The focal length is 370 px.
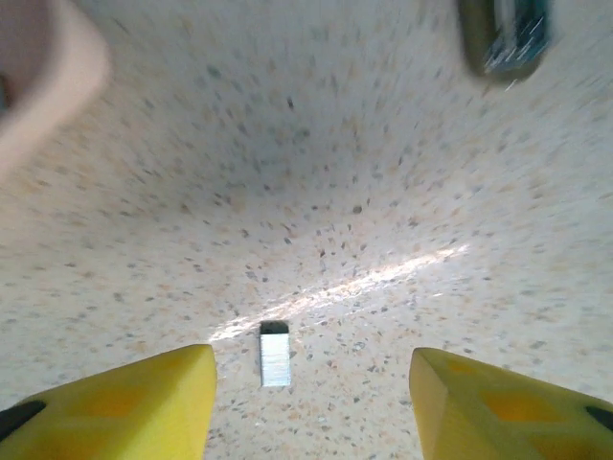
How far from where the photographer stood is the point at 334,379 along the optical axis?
17.0cm

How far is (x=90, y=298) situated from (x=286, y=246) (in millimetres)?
83

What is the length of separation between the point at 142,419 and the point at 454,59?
14.7 cm

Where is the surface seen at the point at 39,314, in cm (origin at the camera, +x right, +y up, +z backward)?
(-11.0, -3.5, -15.2)

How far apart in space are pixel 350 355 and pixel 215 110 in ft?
0.385

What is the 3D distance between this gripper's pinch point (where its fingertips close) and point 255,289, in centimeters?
6.7

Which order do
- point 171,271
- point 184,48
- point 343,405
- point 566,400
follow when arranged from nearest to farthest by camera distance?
point 566,400 < point 184,48 < point 171,271 < point 343,405

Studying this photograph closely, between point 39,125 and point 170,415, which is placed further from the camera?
point 39,125

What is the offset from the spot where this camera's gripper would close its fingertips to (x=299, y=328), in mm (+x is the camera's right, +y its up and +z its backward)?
(-4, -9, -69)

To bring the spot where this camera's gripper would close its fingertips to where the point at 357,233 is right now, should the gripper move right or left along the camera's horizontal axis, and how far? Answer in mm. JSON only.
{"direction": "right", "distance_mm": 20}

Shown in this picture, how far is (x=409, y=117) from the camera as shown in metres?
0.143

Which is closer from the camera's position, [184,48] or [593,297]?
[184,48]

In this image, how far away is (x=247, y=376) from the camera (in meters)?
0.166

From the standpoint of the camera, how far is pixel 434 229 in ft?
0.509

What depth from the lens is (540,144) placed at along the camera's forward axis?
0.149m

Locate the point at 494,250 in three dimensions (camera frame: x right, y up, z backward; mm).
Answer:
(81, -9, -160)

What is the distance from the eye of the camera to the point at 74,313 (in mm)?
153

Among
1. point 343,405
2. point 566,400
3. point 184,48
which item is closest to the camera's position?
point 566,400

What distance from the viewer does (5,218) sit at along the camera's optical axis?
5.53 inches

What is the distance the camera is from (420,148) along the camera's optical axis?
146mm

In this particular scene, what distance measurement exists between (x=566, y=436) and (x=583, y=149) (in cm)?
13.7

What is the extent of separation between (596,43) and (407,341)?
0.140 metres

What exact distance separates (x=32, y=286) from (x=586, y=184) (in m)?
0.232

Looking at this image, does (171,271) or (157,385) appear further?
(171,271)

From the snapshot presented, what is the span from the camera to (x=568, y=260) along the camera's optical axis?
164 mm

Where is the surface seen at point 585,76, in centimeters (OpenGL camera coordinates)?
(10.9, 6.0, -14.4)

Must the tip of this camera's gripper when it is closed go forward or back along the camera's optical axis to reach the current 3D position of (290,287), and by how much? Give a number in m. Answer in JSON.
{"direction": "forward", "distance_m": 0.064}
